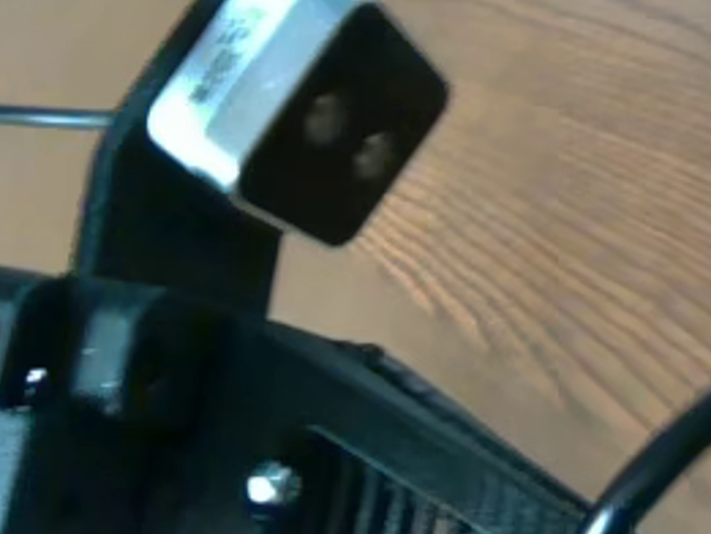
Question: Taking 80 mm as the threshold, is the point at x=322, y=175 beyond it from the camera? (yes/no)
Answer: yes

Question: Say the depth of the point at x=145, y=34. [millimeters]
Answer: 888 mm

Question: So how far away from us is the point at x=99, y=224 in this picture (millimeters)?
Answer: 177 mm

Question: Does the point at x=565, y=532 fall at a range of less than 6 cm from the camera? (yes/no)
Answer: no

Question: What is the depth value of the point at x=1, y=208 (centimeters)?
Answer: 88.9 cm

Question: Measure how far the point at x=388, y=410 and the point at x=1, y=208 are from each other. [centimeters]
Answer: 81.8 cm

